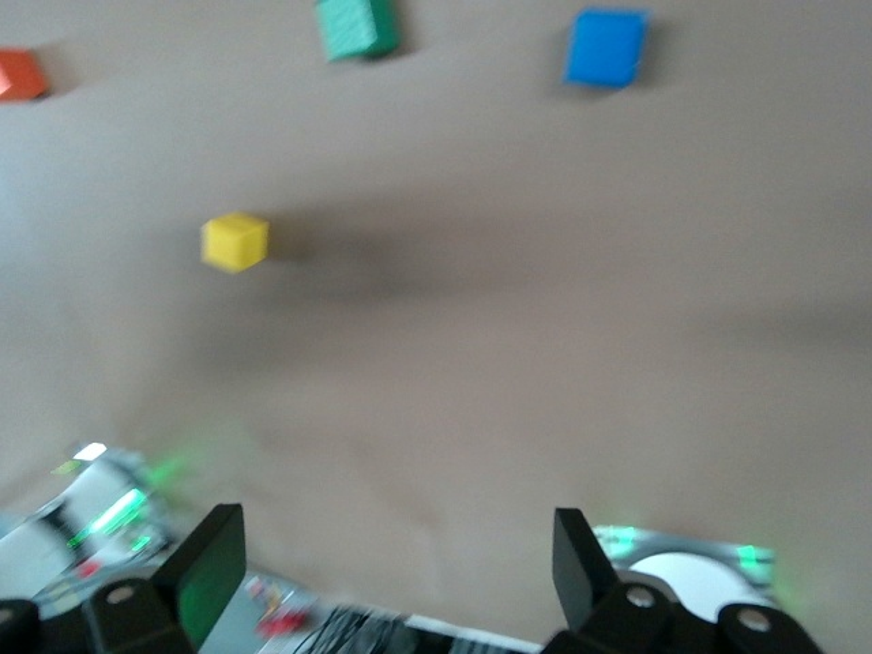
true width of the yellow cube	74 millimetres
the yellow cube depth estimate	610 millimetres
